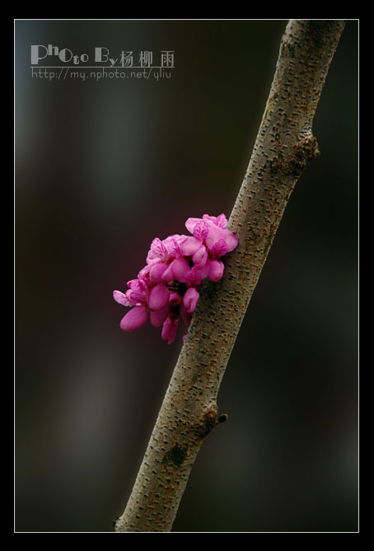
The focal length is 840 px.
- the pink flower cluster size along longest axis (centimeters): 4.6
